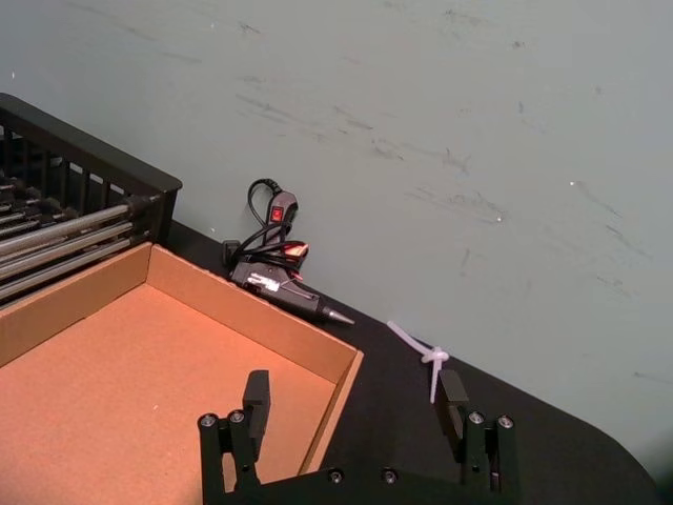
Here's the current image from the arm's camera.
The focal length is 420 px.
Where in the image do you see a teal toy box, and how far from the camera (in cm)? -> This image doesn't seem to have a teal toy box in it.
